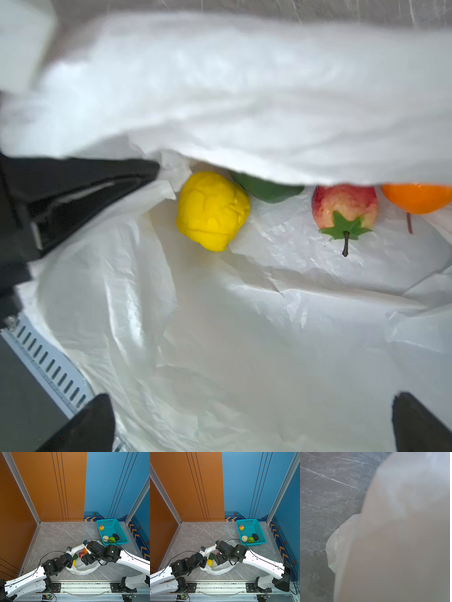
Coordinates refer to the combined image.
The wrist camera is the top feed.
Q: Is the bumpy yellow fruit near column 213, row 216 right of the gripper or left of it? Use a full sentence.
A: In the photo, the bumpy yellow fruit near column 213, row 216 is found to the left of the gripper.
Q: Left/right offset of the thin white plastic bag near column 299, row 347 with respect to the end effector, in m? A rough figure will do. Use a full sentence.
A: The lateral offset of the thin white plastic bag near column 299, row 347 from the gripper fingertips is 0.04 m to the right.
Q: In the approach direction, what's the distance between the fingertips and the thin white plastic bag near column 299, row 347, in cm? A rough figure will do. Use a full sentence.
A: The remaining forward travel before the fingers are even with the thin white plastic bag near column 299, row 347 is 17 cm.
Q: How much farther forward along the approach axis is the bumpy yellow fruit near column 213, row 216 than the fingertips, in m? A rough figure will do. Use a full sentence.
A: The fingertips would draw level with the bumpy yellow fruit near column 213, row 216 after a forward move of 0.19 m.
